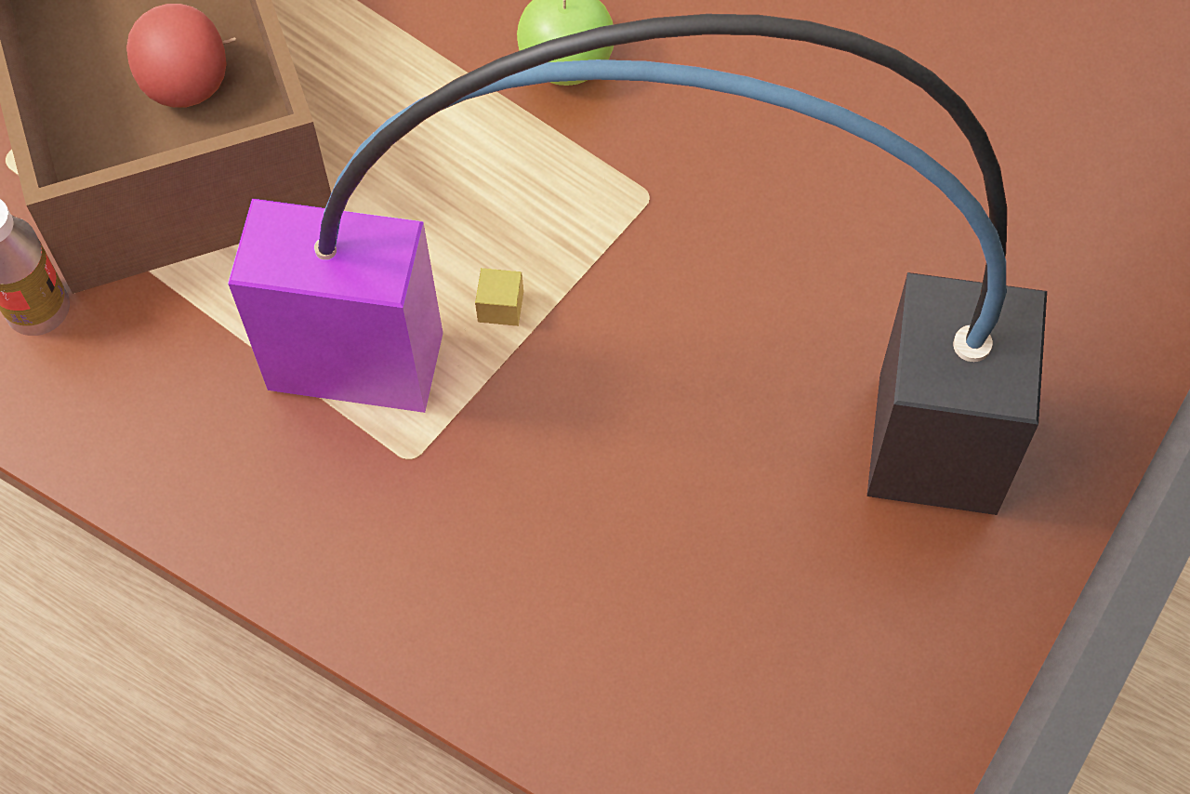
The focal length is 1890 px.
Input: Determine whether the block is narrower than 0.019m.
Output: Nope
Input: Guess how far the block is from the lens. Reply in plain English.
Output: The block is at a depth of 1.34m.
